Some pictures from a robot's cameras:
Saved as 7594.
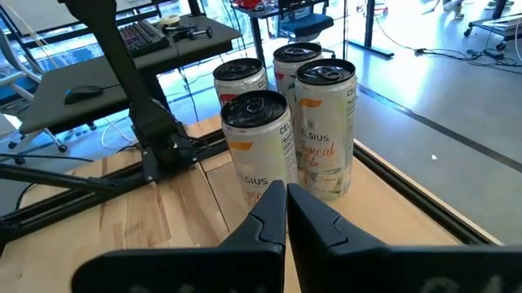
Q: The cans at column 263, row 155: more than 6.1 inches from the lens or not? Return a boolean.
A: True
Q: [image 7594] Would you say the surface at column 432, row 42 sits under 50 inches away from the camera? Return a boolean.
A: False
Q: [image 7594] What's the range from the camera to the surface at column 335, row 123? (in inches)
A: About 9.7 inches
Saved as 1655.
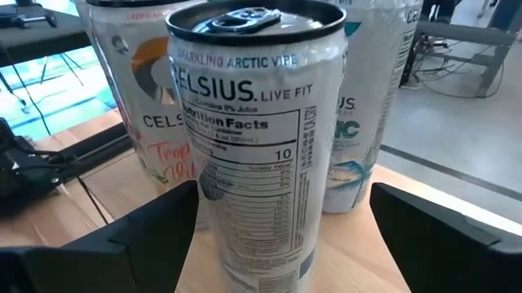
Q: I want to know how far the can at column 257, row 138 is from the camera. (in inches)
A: About 2.9 inches
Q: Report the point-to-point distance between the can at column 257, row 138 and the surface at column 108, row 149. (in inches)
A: About 20.6 inches
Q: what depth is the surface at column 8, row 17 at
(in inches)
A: About 28.6 inches
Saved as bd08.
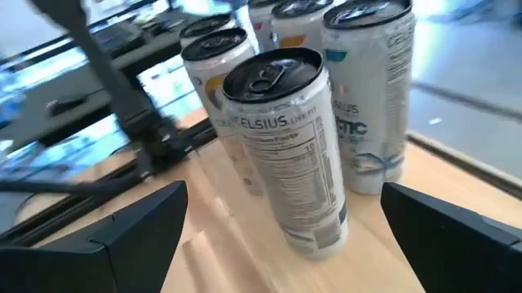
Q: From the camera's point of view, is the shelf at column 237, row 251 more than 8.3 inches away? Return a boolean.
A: True
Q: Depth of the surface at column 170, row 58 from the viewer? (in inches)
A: About 35.9 inches
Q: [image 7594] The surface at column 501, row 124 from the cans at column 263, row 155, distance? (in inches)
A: About 90.1 inches
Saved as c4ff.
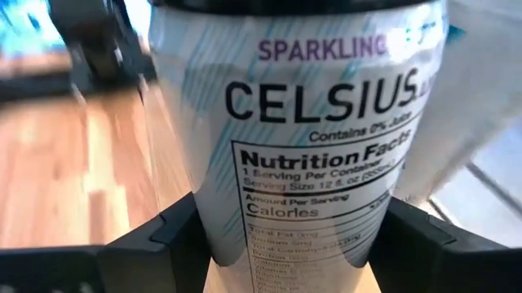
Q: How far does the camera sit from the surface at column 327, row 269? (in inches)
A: About 2.8 inches
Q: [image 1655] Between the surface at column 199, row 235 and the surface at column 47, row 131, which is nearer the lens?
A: The surface at column 199, row 235
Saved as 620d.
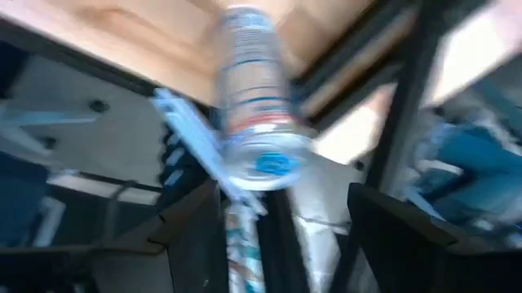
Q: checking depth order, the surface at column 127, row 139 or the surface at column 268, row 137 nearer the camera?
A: The surface at column 268, row 137
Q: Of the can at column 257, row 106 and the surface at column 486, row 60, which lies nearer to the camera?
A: The can at column 257, row 106
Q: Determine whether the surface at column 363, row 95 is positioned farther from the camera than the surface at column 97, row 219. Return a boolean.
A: False
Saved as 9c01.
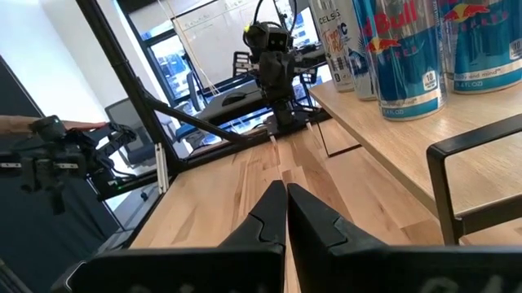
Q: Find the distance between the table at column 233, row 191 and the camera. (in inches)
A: About 22.1 inches
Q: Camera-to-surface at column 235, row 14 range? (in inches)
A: About 129.9 inches
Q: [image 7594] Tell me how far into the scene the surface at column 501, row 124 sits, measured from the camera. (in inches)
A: About 71.1 inches
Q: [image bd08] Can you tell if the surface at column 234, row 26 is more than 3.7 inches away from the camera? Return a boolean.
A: True
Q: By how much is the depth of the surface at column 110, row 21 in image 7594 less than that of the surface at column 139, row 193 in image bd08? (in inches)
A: 5.9 inches
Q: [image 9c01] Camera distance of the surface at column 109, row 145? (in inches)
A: About 31.9 inches
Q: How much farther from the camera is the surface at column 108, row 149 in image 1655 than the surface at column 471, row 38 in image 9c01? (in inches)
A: 12.1 inches
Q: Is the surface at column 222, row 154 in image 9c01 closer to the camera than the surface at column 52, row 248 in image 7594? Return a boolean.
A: False
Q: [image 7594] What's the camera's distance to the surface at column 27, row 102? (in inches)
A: About 91.4 inches
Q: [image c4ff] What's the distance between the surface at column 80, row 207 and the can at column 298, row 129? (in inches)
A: About 14.6 inches
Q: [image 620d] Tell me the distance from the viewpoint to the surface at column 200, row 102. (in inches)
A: About 10.6 inches
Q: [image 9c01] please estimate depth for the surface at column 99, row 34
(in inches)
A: About 25.3 inches
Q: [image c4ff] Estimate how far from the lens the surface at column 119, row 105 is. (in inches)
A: About 17.4 inches
